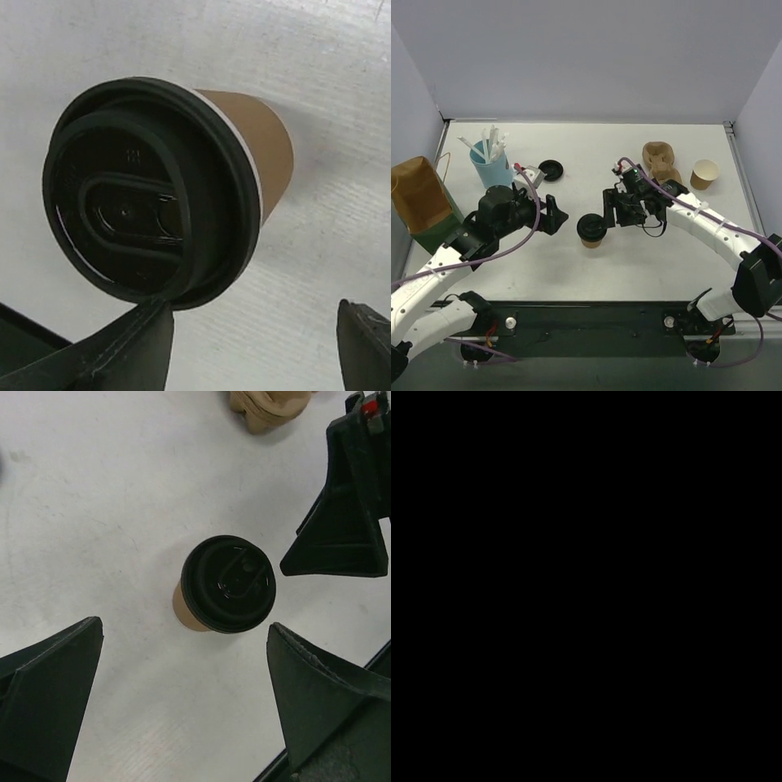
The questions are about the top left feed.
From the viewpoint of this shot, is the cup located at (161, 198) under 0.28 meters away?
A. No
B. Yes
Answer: B
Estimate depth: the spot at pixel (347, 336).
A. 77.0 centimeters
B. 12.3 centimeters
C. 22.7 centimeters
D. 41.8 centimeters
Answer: B
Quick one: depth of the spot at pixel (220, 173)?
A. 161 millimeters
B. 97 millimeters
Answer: A
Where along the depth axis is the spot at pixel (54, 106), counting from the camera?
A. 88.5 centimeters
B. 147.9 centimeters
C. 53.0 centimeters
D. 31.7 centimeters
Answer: D
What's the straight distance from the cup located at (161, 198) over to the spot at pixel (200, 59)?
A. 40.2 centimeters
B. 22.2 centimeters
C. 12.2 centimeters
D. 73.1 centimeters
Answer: C
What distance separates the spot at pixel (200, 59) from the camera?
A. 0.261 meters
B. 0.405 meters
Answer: A
